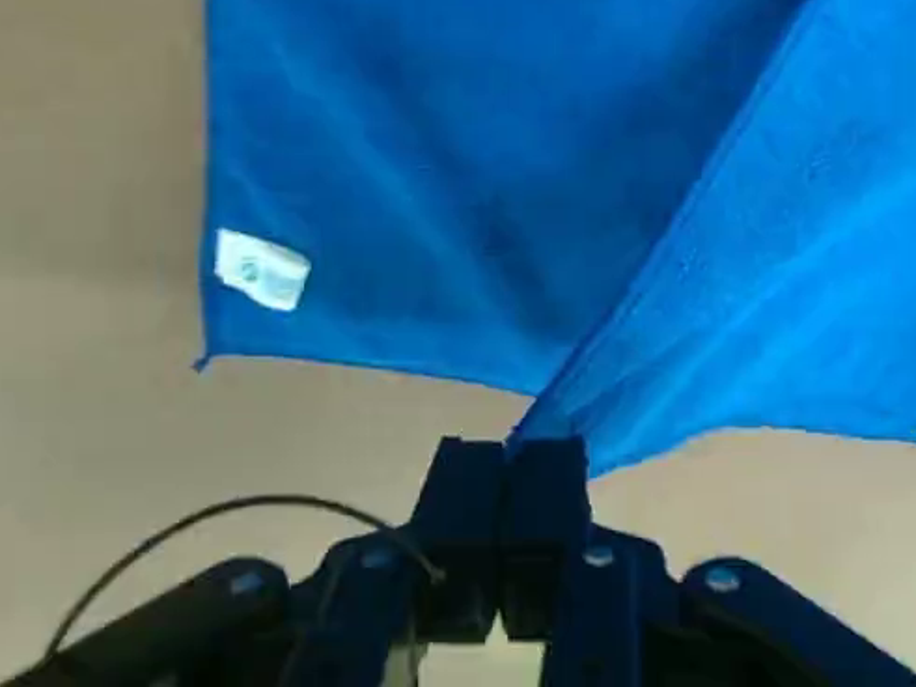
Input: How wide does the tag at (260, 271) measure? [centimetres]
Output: 3.3cm
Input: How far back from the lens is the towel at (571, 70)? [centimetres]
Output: 24.1cm
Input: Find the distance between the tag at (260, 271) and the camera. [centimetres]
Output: 26.3cm
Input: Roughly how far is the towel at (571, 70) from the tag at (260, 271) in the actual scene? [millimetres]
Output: 134mm
